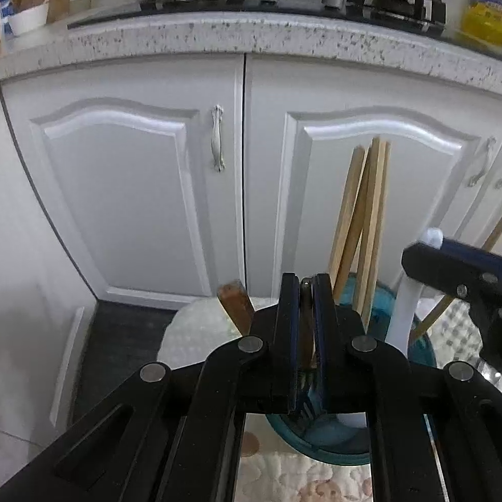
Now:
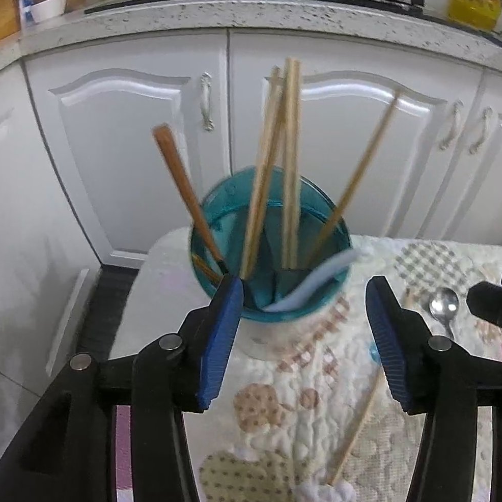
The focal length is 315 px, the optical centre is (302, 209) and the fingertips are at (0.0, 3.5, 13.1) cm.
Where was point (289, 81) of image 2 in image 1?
[377, 157]
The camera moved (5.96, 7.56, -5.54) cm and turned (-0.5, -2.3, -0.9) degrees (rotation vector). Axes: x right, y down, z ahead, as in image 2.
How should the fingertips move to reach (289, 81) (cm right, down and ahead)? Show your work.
In image 1: (377, 157)
Lens distortion: small
With the camera's turn undone = (377, 157) rotated by (0.5, 2.3, 0.9) degrees = (391, 155)
Parallax in x = 391 - 289 = 102 px
Pixels from centre = 391 - 302 = 89 px
Depth = (focal length * move right - pixels from centre * move ahead) / parallax = (315 * 5.96 - 89 * (-5.54)) / 102 = (1877.4 - (-493.06)) / 102 = 2370.46 / 102 = 23.2 cm
Right of the camera ≈ -1.0 cm
Down from the camera ≈ -10.1 cm
Offset = (right, down, depth) - fingertips = (-1.0, -10.1, 23.2) - (0.0, 3.5, 13.1) = (-1.0, -13.6, 10.1) cm
If I closed now, would that point be between the fingertips? no
